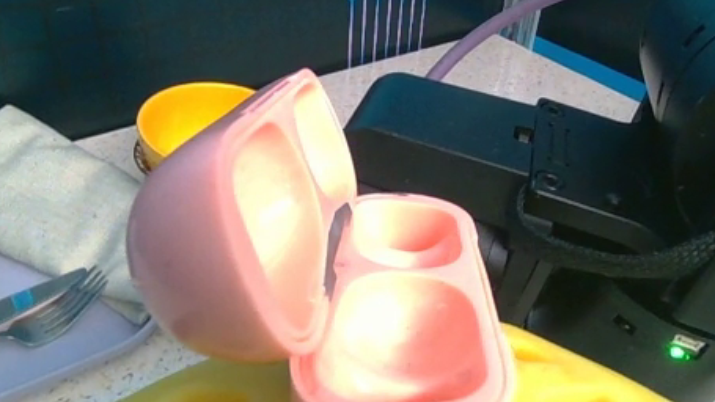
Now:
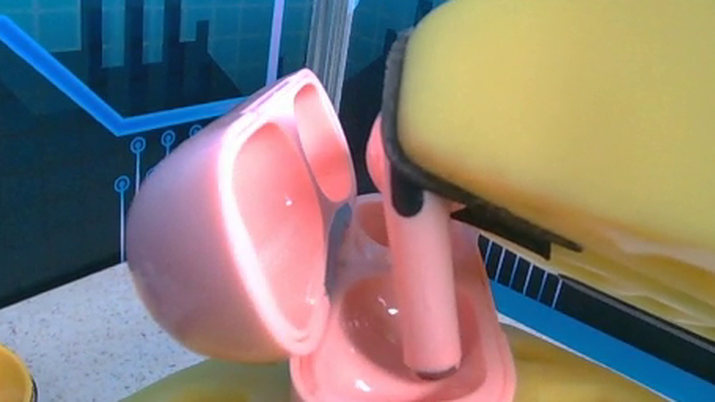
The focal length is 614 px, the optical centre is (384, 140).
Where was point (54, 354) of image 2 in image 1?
hidden
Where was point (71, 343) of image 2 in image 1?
hidden
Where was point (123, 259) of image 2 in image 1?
[350, 67]
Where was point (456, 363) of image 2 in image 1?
moved
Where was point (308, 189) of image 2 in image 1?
moved
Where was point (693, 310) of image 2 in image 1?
out of view
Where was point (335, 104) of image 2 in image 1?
out of view
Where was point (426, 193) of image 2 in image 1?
moved
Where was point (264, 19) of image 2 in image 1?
out of view
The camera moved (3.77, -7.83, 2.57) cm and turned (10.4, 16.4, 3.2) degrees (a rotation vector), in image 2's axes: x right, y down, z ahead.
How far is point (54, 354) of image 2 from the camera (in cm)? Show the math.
Match in image 1: hidden, so can't triangulate
Depth: about 50.5 cm
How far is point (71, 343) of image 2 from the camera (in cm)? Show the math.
Match in image 1: hidden, so can't triangulate
Depth: about 52.0 cm
